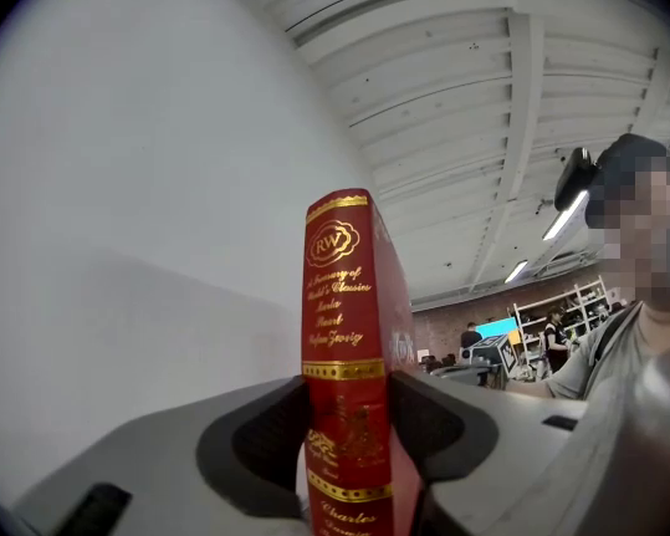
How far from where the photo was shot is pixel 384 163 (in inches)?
60.05

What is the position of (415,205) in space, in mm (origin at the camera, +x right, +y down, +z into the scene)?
(934, -733, 2048)

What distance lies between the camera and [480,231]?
8.349ft

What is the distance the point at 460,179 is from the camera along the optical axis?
1.660 metres

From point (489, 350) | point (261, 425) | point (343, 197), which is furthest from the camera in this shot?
point (489, 350)

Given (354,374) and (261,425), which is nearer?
(261,425)

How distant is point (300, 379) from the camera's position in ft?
0.312

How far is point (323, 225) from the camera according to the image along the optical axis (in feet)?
0.376

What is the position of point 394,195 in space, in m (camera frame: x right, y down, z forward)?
(0.629, -0.772, 1.895)

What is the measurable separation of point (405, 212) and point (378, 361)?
232.9 centimetres

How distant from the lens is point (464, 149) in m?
1.335

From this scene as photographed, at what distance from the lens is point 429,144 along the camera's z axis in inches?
52.55

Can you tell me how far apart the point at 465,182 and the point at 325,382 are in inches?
91.55

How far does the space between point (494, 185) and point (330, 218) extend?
2568mm

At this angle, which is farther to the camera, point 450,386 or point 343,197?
point 343,197

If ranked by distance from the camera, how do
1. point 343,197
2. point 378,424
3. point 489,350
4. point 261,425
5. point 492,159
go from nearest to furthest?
1. point 261,425
2. point 378,424
3. point 343,197
4. point 489,350
5. point 492,159

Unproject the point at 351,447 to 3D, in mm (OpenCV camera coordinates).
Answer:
(9, 95, 75)

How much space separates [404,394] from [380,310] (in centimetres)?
4.7

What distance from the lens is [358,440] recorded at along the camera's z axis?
0.248ft

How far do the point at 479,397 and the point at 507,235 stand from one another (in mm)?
3804

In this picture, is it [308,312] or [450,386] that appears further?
[308,312]

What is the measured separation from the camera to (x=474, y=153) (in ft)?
4.449

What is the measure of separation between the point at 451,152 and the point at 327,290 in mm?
1945
